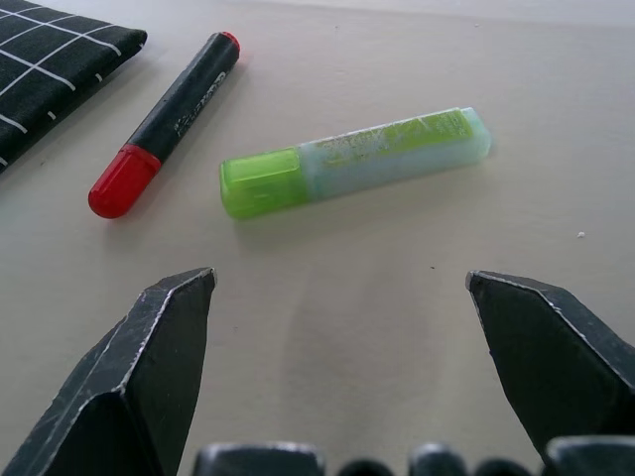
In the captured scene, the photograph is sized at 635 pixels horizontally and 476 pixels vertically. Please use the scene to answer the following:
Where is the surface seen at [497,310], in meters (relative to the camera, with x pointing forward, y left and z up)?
(0.089, -0.042, -0.017)

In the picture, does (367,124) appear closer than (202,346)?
No

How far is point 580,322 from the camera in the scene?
0.067 meters

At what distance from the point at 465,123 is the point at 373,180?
4.6cm

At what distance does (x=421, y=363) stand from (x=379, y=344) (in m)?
0.014

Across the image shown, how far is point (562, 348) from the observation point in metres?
0.067

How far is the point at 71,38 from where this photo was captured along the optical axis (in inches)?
9.09

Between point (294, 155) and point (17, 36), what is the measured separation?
0.681 ft

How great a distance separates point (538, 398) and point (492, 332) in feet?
0.065

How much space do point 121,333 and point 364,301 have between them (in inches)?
3.42

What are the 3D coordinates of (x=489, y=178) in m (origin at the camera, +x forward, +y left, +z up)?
(0.166, -0.075, 0.025)

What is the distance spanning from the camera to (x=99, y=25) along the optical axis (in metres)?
0.238

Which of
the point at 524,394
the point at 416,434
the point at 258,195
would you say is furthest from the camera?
the point at 258,195

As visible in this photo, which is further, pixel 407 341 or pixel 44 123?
pixel 44 123

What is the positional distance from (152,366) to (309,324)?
7.6 cm

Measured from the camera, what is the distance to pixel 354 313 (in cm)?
13.3

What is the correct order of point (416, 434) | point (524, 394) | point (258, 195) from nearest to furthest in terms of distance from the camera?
point (524, 394) → point (416, 434) → point (258, 195)

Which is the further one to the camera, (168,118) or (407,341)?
(168,118)

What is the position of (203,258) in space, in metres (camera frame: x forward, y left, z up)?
(0.154, 0.043, -0.008)

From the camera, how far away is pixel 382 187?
168 millimetres

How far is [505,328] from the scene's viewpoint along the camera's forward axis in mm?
85

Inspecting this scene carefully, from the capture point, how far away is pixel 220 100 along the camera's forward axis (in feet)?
0.693

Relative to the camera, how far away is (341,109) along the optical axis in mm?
197
